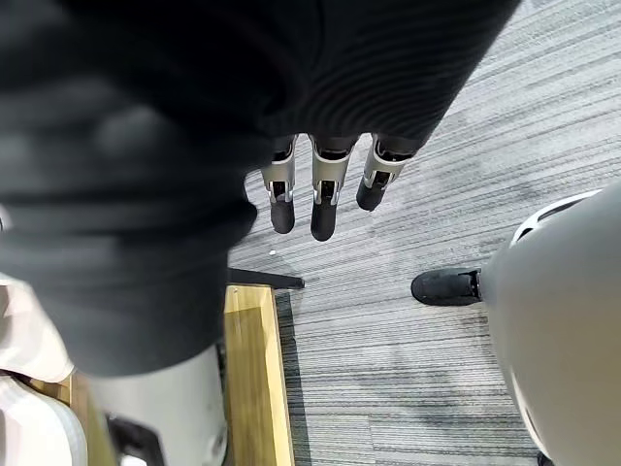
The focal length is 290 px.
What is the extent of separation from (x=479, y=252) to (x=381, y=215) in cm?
18.9

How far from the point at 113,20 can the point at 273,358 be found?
1.952 ft

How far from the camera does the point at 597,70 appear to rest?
46.4cm

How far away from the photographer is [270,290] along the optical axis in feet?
1.971

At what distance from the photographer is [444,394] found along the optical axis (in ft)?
1.703

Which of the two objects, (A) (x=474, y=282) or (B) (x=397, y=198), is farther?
(B) (x=397, y=198)

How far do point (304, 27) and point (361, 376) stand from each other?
634 millimetres

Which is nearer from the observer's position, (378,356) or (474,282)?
(474,282)

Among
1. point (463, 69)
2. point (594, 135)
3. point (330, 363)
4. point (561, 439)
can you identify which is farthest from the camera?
point (330, 363)

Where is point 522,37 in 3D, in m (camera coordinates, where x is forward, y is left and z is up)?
(0.523, -0.401, 0.375)

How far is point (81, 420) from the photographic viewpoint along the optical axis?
0.266m

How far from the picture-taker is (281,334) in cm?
69.2

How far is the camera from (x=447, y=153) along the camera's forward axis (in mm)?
559

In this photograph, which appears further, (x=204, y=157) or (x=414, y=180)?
(x=414, y=180)

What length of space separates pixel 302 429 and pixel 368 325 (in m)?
0.276

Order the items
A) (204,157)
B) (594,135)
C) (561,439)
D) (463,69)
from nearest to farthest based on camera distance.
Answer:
1. (204,157)
2. (463,69)
3. (561,439)
4. (594,135)

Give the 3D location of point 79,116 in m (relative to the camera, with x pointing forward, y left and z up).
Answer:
(0.037, 0.028, 0.016)

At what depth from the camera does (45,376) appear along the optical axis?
244mm

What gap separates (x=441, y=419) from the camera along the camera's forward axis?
51.7 centimetres

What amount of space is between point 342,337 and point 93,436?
447 millimetres

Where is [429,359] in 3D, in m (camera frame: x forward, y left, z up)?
(0.537, -0.235, -0.210)

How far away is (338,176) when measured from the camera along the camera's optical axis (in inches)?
5.80

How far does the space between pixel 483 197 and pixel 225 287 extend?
0.576 meters
